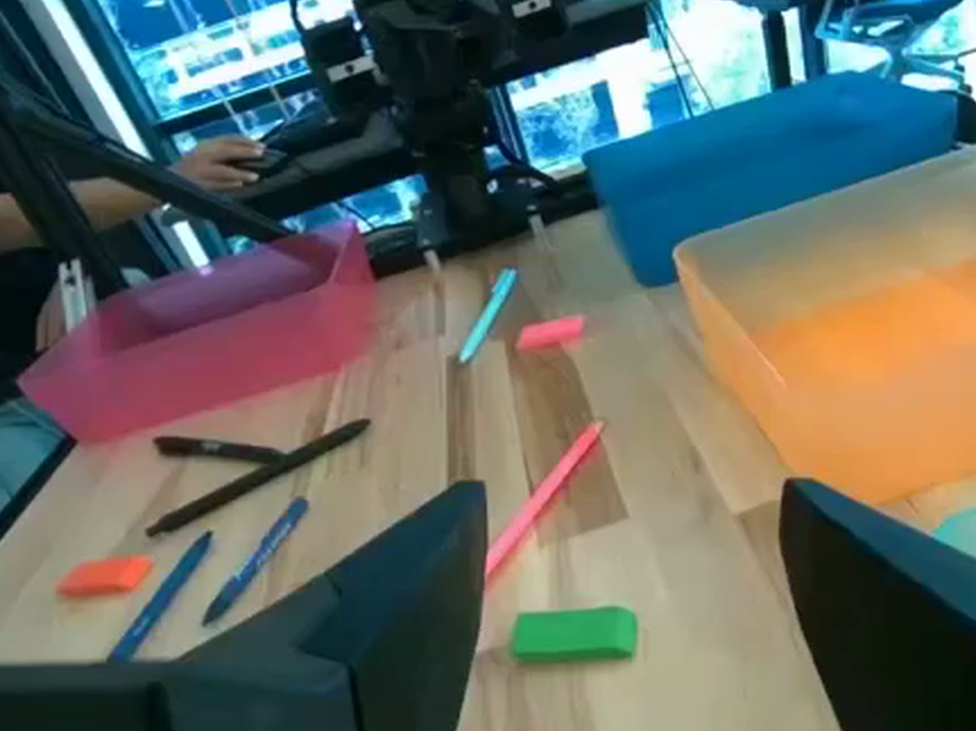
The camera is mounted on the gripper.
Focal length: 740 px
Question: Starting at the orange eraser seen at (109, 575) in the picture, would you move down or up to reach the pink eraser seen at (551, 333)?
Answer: up

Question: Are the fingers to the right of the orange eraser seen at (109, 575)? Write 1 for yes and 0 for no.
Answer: 1

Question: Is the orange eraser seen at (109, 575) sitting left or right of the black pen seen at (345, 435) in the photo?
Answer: left

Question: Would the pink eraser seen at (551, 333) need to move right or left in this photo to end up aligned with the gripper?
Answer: right

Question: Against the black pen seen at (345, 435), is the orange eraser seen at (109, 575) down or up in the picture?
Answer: down

